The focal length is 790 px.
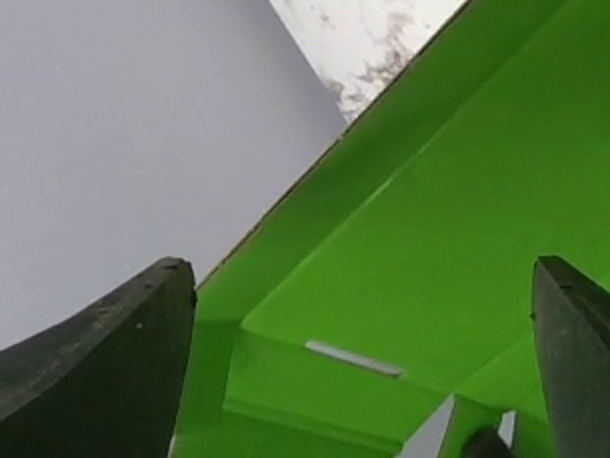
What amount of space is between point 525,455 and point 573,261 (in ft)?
0.26

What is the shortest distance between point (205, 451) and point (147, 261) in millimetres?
443

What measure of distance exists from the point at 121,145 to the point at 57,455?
0.57 metres

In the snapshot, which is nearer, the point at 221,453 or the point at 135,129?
the point at 221,453

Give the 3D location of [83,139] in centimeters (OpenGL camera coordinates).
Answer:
(-17.3, 7.2, -63.6)

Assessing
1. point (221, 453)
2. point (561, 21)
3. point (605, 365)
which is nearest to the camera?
point (605, 365)

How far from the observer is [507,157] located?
17.1 cm

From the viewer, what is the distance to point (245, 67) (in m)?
0.67

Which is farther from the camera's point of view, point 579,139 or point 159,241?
point 159,241

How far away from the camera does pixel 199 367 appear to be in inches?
8.28

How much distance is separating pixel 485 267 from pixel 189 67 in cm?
49.9

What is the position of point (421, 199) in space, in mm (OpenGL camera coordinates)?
(27, 7, -179)

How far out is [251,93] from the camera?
2.190ft

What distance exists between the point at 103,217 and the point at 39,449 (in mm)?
569

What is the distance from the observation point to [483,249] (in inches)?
7.59

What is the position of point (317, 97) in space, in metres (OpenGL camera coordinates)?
(0.011, 0.115, -0.679)

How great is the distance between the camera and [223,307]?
0.664ft

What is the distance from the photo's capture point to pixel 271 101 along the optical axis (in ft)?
2.20

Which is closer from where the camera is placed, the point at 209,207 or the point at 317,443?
the point at 317,443

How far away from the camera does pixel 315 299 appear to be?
20.3 centimetres

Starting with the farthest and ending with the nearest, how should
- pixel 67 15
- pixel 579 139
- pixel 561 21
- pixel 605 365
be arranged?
pixel 67 15
pixel 579 139
pixel 561 21
pixel 605 365

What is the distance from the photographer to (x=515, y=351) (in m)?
0.22
